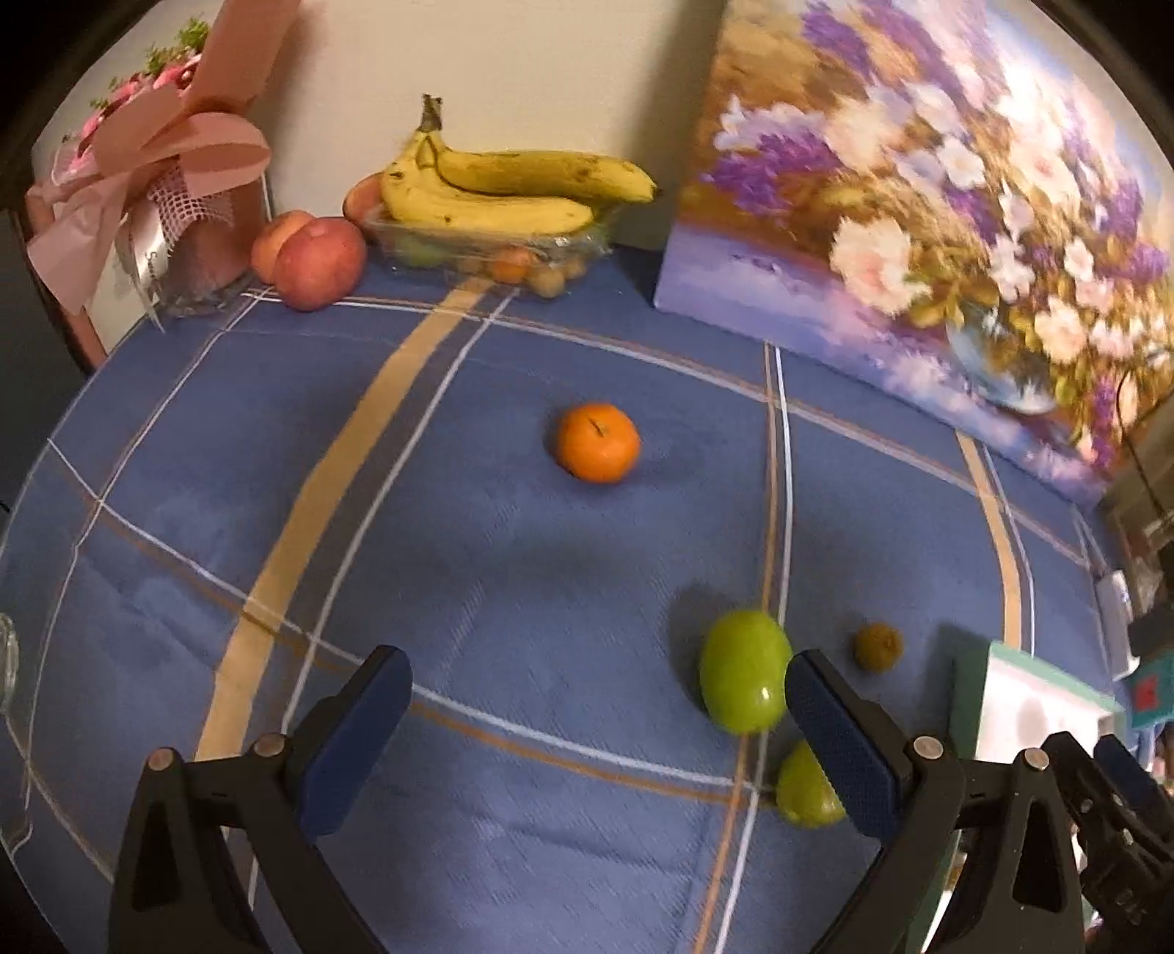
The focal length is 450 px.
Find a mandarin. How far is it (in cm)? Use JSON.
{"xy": [596, 442], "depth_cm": 20.4}
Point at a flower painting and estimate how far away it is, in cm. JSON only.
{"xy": [918, 206], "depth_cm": 19.5}
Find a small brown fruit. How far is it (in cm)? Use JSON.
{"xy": [877, 646], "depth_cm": 17.8}
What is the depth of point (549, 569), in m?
0.20
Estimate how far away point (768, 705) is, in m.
0.15
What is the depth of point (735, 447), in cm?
24.6
